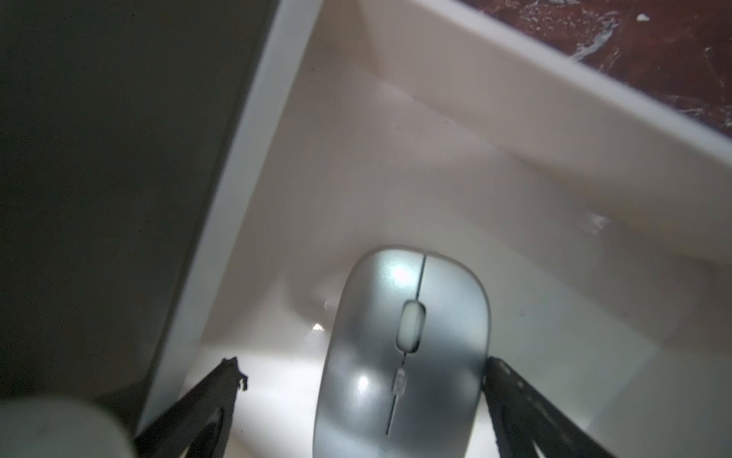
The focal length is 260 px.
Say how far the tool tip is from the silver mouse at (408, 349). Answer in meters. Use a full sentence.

The silver mouse at (408, 349) lies roughly 0.019 metres from the fingertips.

